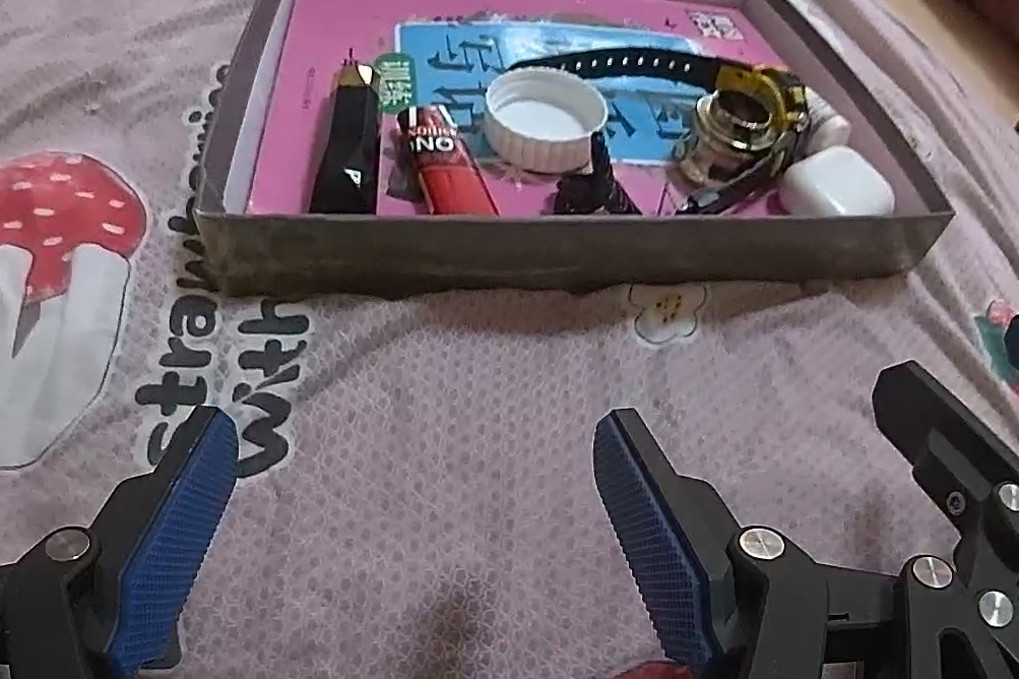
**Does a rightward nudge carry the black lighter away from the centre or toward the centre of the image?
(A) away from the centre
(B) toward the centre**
(B) toward the centre

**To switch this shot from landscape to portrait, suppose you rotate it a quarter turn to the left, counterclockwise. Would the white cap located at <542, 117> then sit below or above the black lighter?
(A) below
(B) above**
(B) above

